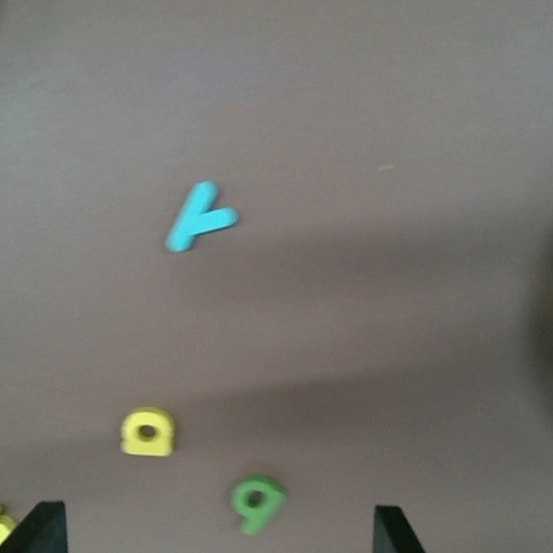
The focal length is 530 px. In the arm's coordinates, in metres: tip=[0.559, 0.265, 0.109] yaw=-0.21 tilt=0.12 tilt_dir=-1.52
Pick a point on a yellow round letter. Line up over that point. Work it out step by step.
Yellow round letter: at (148, 433)
Spot straight below the gripper: (229, 389)
Offset right in the picture ≈ -0.044 m
Offset up in the picture ≈ -0.024 m
Picture right, in the arm's axes = (cos(yaw), sin(yaw)) = (cos(-0.21), sin(-0.21)) = (0.978, -0.208)
Picture up, in the arm's axes = (-sin(yaw), cos(yaw)) = (0.208, 0.978)
Move = offset right × picture right + offset up × picture up = -0.044 × (0.978, -0.208) + (-0.024) × (0.208, 0.978) = (-0.048, -0.014) m
Target = tip + move = (0.559, 0.265) + (-0.048, -0.014) = (0.511, 0.251) m
Distance to move = √((-0.048)² + (-0.014)²) = 0.050 m
Lined up before the move (within 0.02 m)? 0.050 ≥ 0.02, so no
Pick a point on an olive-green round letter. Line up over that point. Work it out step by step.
Olive-green round letter: at (258, 502)
Spot straight below the gripper: (229, 389)
Offset right in the picture ≈ 0.014 m
Offset up in the picture ≈ -0.067 m
Picture right, in the arm's axes = (cos(yaw), sin(yaw)) = (cos(-0.21), sin(-0.21)) = (0.978, -0.208)
Picture up, in the arm's axes = (-sin(yaw), cos(yaw)) = (0.208, 0.978)
Move = offset right × picture right + offset up × picture up = 0.014 × (0.978, -0.208) + (-0.067) × (0.208, 0.978) = (0.000, -0.068) m
Target = tip + move = (0.559, 0.265) + (0.000, -0.068) = (0.559, 0.197) m
Distance to move = √(0.000² + (-0.068)²) = 0.068 m
Lined up before the move (within 0.02 m)? 0.068 ≥ 0.02, so no
